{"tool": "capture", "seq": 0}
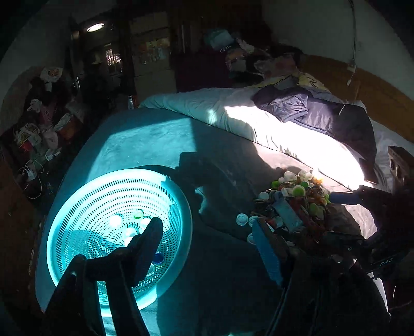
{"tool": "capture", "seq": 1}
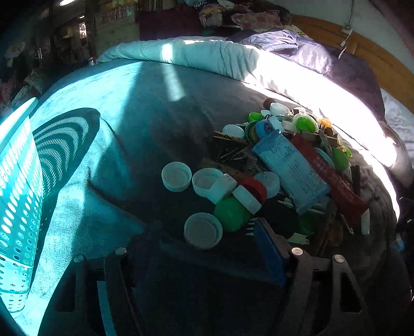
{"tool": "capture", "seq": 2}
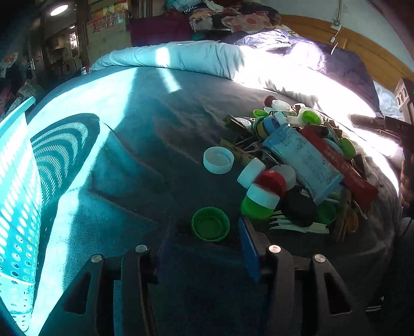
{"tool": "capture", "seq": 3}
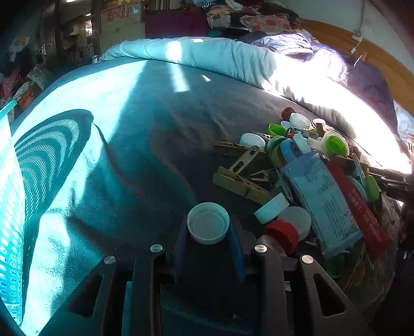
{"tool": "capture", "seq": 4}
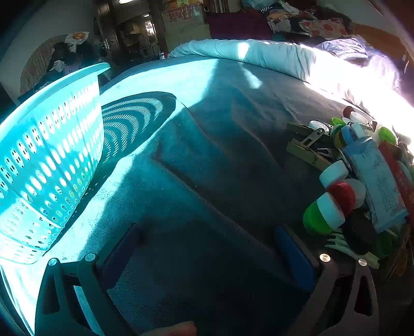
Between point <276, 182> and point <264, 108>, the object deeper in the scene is point <264, 108>.
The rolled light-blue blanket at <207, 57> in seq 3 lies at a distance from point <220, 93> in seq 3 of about 202 mm.
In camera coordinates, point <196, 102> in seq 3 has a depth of 249 mm.
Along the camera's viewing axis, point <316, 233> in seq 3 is 108 mm out.
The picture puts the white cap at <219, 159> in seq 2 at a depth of 163 mm.
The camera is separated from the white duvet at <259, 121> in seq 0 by 641 mm.
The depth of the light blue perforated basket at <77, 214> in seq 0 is 305 mm.
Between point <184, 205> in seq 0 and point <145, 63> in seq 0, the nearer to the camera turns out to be point <184, 205> in seq 0.
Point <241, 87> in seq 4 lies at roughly 288 mm from the camera.
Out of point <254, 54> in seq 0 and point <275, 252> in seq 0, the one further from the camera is point <254, 54> in seq 0.
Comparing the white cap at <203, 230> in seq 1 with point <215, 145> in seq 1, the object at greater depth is point <215, 145> in seq 1.
